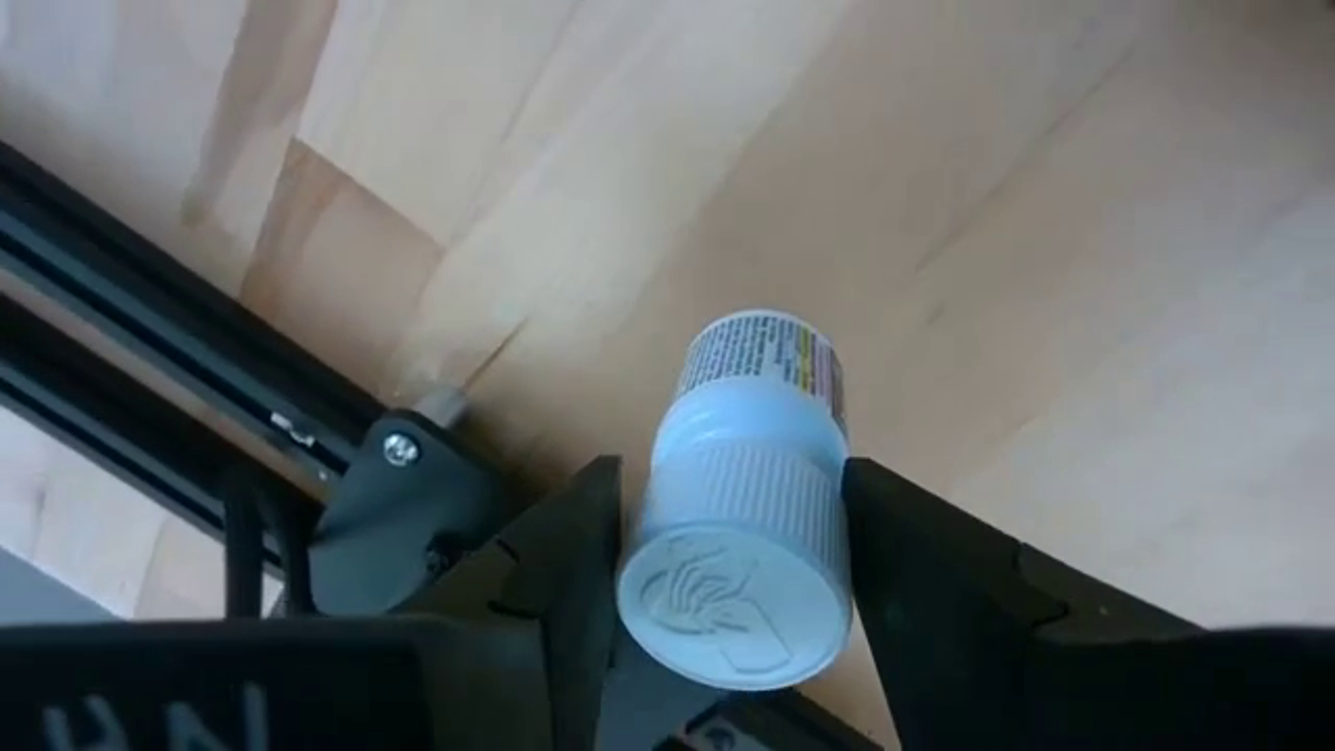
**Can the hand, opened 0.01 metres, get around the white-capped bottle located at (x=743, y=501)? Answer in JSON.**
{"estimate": false}

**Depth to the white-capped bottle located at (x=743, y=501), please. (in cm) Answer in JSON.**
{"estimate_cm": 9.0}

